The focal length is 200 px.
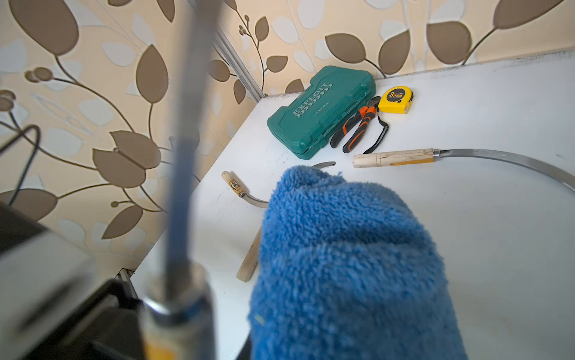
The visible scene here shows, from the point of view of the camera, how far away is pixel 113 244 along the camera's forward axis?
23.71 inches

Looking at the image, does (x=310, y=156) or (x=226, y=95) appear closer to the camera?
(x=310, y=156)

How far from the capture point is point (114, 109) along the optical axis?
1.830 ft

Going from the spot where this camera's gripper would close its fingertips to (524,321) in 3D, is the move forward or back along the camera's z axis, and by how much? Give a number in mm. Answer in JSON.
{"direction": "forward", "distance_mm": 101}

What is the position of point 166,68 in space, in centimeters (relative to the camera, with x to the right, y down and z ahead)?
(-39.6, -31.5, 63.1)

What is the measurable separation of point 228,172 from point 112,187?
1.099 ft

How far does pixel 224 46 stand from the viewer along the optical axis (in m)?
0.72

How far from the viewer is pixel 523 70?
1.125 ft

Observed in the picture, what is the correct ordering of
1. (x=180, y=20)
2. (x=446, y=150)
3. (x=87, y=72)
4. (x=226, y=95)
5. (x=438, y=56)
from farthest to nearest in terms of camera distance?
1. (x=226, y=95)
2. (x=180, y=20)
3. (x=87, y=72)
4. (x=438, y=56)
5. (x=446, y=150)

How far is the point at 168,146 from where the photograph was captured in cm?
66.9

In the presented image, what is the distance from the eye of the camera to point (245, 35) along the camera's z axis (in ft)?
2.17

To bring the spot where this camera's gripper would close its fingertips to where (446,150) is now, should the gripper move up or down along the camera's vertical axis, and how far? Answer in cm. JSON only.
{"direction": "up", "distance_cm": 8.9}

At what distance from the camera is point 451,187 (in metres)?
0.29

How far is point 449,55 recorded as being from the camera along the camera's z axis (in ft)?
1.41

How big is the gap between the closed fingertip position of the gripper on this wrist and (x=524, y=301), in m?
0.27

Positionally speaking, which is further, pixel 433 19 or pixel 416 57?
pixel 416 57

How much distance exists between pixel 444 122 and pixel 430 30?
0.642ft

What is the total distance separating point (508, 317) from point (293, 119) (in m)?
0.46

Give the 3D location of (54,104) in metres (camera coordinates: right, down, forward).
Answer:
(-0.568, -0.158, 0.480)

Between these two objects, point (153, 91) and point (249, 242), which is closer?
point (249, 242)

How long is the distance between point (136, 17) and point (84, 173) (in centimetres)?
42.4

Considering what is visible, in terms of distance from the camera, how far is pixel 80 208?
1.771ft

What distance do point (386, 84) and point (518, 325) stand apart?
465mm

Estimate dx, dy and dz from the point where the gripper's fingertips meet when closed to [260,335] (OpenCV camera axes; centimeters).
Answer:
(-1.0, -0.7, -3.6)

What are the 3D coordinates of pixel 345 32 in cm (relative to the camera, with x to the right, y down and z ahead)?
(13.2, -33.0, 49.8)

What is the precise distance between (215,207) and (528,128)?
0.63 m

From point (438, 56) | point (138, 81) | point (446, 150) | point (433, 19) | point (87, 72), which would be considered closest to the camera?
point (446, 150)
